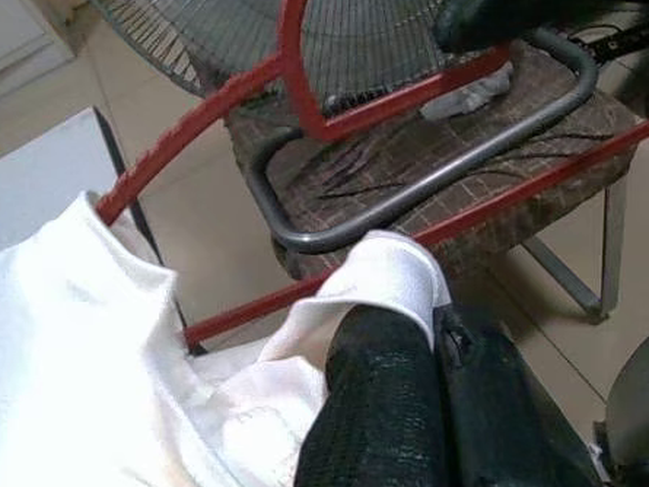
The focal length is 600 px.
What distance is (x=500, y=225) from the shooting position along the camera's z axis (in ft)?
2.134

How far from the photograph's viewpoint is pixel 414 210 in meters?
0.650

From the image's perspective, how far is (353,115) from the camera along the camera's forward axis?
0.207 metres

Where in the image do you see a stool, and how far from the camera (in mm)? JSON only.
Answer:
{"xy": [426, 147], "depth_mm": 708}

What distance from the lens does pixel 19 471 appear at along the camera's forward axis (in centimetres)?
11.6

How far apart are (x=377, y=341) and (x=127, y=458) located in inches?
2.34

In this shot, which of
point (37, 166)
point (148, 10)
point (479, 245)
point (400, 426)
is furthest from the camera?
point (479, 245)

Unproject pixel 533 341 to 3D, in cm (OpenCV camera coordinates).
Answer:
(32.7, 15.5, 89.2)

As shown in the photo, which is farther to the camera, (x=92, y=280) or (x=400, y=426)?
(x=92, y=280)

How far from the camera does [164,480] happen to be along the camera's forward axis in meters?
0.100

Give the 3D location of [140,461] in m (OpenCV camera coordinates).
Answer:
(-0.032, 0.039, 0.104)

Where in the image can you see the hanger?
[293, 48]

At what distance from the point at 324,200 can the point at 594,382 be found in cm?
48.7

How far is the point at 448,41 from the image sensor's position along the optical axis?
19.0 centimetres

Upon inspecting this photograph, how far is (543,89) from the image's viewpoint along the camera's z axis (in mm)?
708

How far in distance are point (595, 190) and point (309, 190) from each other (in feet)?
1.089

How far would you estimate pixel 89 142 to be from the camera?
0.386 m

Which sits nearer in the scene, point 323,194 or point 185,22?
point 185,22
